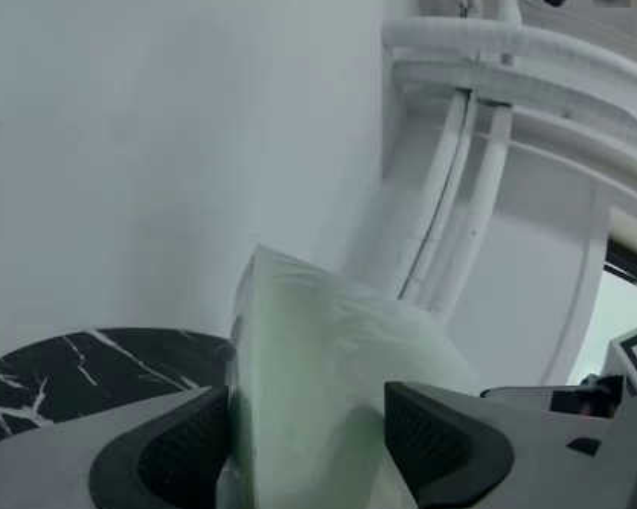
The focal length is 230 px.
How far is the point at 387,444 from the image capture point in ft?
0.248

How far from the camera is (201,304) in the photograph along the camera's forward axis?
0.504m

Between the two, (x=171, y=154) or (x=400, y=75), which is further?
(x=400, y=75)

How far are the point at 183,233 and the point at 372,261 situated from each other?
2.756 feet

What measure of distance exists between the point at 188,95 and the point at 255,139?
17.7cm

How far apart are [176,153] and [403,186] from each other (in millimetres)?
995

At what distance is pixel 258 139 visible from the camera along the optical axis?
1.614ft

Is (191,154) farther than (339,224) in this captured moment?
No

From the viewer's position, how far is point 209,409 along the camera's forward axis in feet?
0.202

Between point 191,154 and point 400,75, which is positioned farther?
point 400,75

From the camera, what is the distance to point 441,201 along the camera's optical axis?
797 mm

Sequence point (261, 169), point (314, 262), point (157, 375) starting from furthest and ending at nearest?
point (314, 262), point (261, 169), point (157, 375)

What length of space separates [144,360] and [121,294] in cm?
13.3

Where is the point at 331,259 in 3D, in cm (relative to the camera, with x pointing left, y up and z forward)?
(-5.6, -2.2, 98.2)

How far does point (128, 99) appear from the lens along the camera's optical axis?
0.845 feet

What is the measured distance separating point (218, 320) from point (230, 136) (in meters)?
0.450

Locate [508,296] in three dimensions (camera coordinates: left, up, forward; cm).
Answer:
(-79.4, -15.8, 80.9)

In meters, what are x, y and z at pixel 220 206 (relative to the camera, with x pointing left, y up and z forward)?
(0.211, 0.107, 0.471)

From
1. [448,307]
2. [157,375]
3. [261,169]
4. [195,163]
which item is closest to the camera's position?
[157,375]

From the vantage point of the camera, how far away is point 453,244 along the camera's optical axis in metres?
0.779

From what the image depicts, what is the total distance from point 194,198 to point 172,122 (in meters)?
0.148

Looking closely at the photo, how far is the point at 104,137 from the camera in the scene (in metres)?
0.249

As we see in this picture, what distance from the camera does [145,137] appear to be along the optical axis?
0.304 meters
